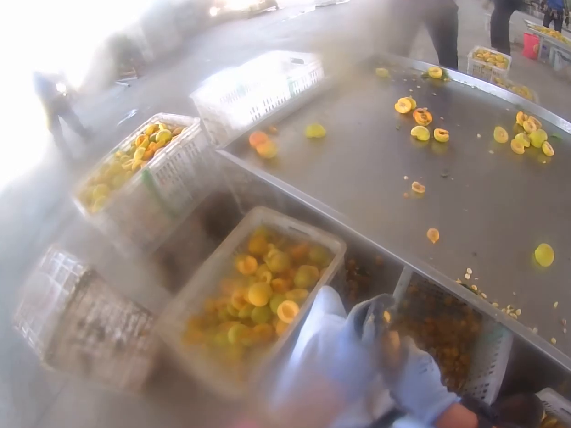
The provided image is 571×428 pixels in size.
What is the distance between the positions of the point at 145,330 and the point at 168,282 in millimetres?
312

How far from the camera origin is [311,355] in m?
0.450

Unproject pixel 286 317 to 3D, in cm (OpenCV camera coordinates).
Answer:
(0.2, 26.6, 69.2)

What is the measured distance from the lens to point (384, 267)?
1007mm

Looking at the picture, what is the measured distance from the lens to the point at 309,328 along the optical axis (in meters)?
0.509

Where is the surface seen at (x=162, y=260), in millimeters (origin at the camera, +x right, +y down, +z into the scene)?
(-498, 181, 1045)

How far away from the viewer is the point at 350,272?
99.4 cm

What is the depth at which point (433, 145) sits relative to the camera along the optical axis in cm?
79.1

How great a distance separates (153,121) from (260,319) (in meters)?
0.921

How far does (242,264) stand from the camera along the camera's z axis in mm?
857

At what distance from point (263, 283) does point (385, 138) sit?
59.7 cm

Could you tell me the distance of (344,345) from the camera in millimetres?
322

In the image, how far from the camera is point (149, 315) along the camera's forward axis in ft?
2.942

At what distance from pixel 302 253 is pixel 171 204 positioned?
1.636 ft

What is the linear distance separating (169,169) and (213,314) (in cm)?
50.2

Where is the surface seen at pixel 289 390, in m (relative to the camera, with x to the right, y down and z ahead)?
(0.006, 0.330, 0.455)

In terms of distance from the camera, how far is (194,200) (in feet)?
3.354

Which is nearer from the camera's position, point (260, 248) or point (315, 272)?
point (315, 272)

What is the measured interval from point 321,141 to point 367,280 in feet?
1.697
